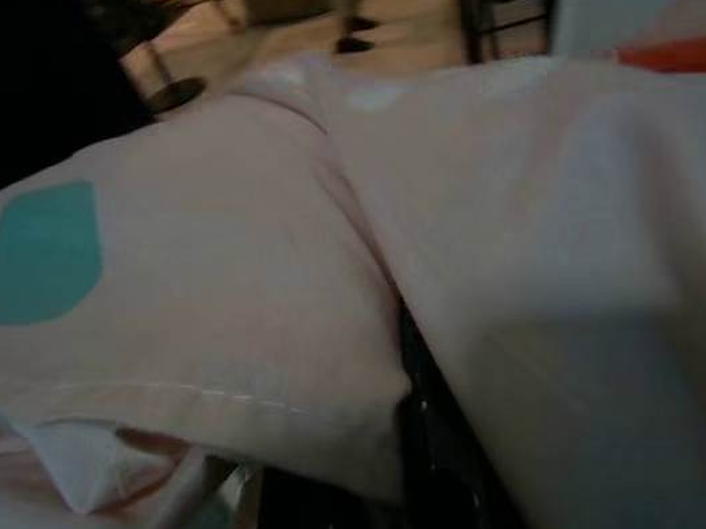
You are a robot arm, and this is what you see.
> Quick one: depth of point x=222, y=381?
6.8 centimeters
> Is point x=400, y=341 more than 3 centimeters from where the picture was taken?
yes
> Length of the straight line joining point x=293, y=252 and point x=222, y=381?
2.6 centimeters
> What's the camera depth reading for point x=196, y=121?
13.4 centimeters
> Give an estimate of the distance between point x=534, y=143 and point x=468, y=463.
4.9 centimeters
> Depth to point x=534, y=143, please.
8.5 centimeters
> How far off is point x=468, y=463 from whoever took this picture?
6.3 centimeters
